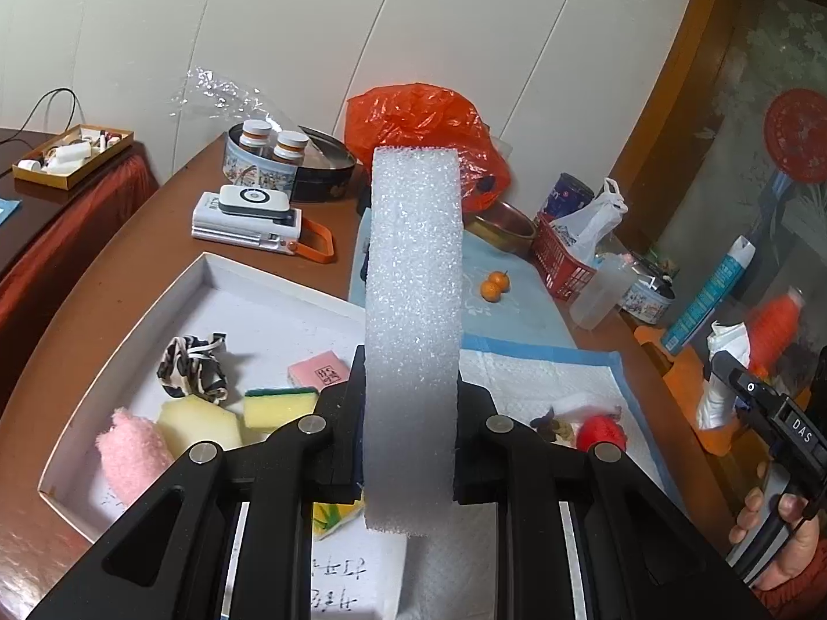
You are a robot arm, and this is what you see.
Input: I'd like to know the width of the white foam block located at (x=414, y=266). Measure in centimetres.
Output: Roughly 1.9 centimetres.
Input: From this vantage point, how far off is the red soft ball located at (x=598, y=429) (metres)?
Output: Roughly 0.352 metres.
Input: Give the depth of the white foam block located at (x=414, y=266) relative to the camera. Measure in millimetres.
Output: Roughly 72 millimetres.
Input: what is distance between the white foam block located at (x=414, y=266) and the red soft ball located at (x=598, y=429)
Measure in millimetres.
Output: Roughly 410 millimetres.
